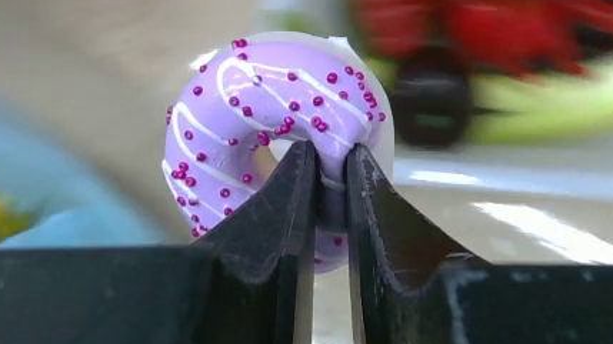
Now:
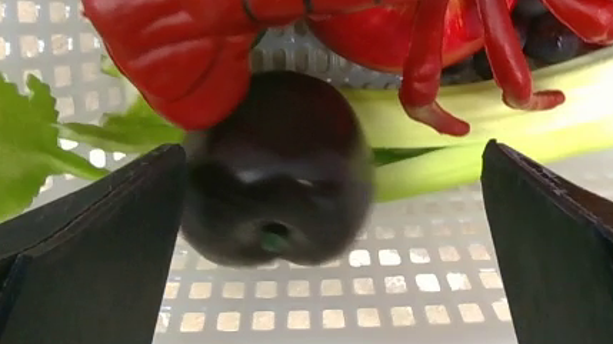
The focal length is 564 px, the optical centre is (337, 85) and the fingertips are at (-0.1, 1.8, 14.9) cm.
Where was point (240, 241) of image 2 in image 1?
[416, 122]
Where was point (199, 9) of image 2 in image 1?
out of view
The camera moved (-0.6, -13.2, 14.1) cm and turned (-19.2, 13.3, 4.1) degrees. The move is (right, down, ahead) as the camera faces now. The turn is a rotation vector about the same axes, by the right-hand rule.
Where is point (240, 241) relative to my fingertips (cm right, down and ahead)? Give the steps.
Match in image 1: (416, 122)
Lens distortion: small
Without the rotation = (416, 122) rotated by (19.2, -13.3, -4.1) degrees = (279, -72)
Parallax in y = -72 - 241 = -313 px
Pixels from centre = -72 - 85 = -157 px
Depth = (focal length × move down - pixels from centre × move ahead) / parallax = (564 × (-13.2) - (-157) × 14.1) / (-313) = (-7444.8 - (-2213.7)) / (-313) = -5231.1 / (-313) = 16.7 cm
Right of the camera = (x - centre x) × depth / focal length = (240 - 337) × 16.7 / 564 = -2.9 cm
Down from the camera = (y - centre y) × depth / focal length = (241 - 85) × 16.7 / 564 = 4.6 cm
Offset = (right, down, depth) - fingertips = (-2.9, 4.6, 16.7) - (-0.1, 1.8, 14.9) = (-2.8, 2.8, 1.8) cm
Would closing now pinch that exact spot? no
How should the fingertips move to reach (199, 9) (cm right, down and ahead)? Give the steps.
Match in image 1: out of view, so can't triangulate
Depth ≈ 13.1 cm
Right of the camera = (x - centre x) × depth / focal length = (199 - 337) × 13.1 / 564 = -3.2 cm
Down from the camera = (y - centre y) × depth / focal length = (9 - 85) × 13.1 / 564 = -1.8 cm
Offset = (right, down, depth) - fingertips = (-3.2, -1.8, 13.1) - (-0.1, 1.8, 14.9) = (-3.1, -3.6, -1.8) cm
Would closing now pinch that exact spot? no
